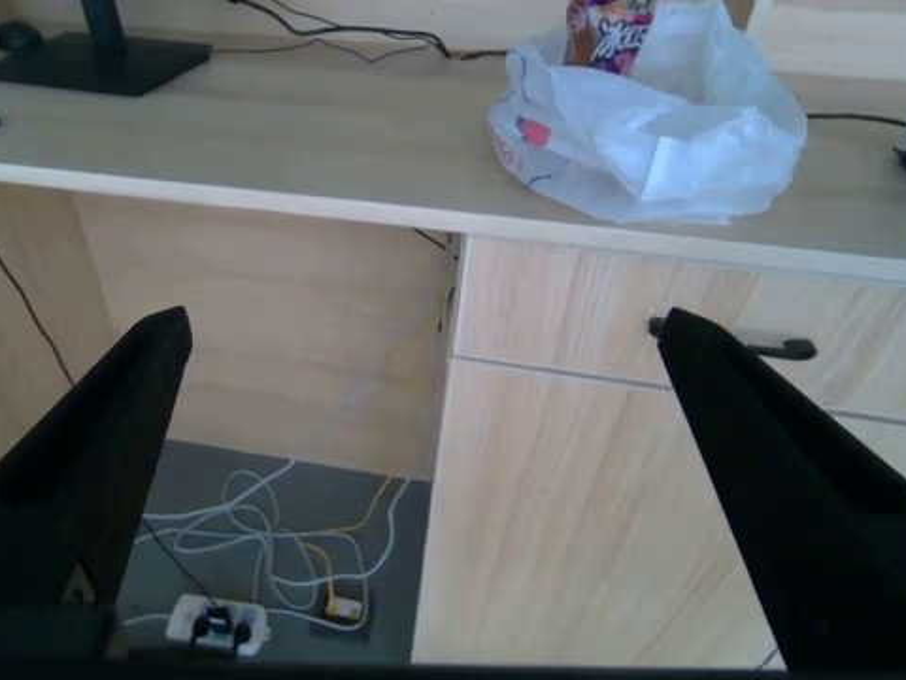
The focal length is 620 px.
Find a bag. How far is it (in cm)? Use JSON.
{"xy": [650, 123], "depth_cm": 37.4}
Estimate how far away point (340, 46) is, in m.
0.76
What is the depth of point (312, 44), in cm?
76.6
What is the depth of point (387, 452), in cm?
125.2
